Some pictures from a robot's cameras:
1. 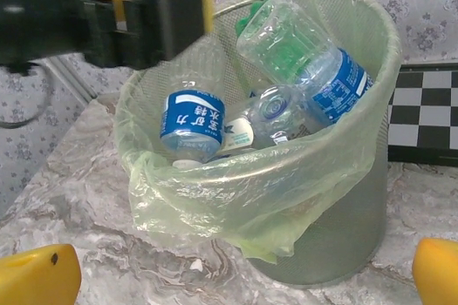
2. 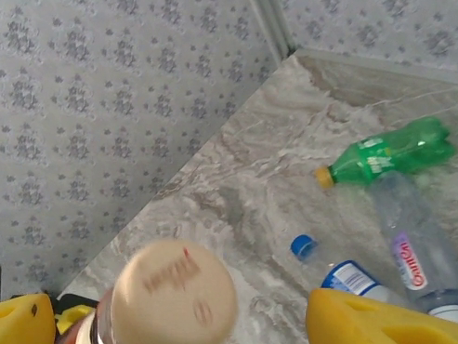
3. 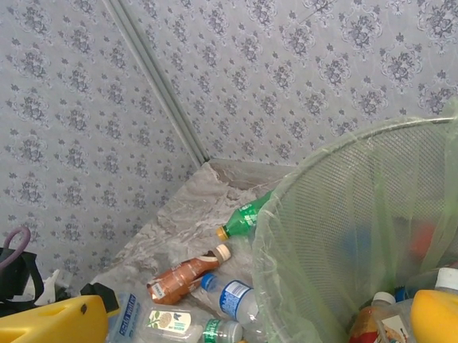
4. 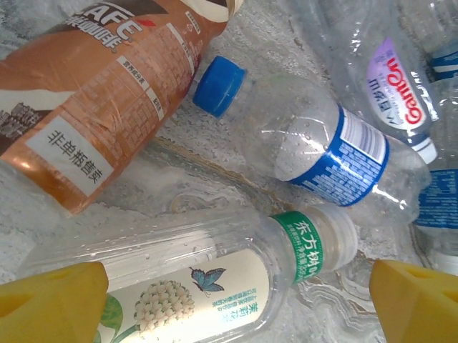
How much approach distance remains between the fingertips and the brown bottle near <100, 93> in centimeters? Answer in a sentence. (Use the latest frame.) Only counting the approach direction, the brown bottle near <100, 93> is forward of the fingertip plane by 3.4 centimeters.
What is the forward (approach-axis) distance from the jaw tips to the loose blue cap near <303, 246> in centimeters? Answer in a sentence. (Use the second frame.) The forward distance from the fingertips along the gripper's pointing direction to the loose blue cap near <303, 246> is 30.0 centimeters.
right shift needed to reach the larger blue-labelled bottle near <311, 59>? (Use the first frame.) yes
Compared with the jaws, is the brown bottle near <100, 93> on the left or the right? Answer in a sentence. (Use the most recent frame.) With the gripper as reference, the brown bottle near <100, 93> sits to the left.
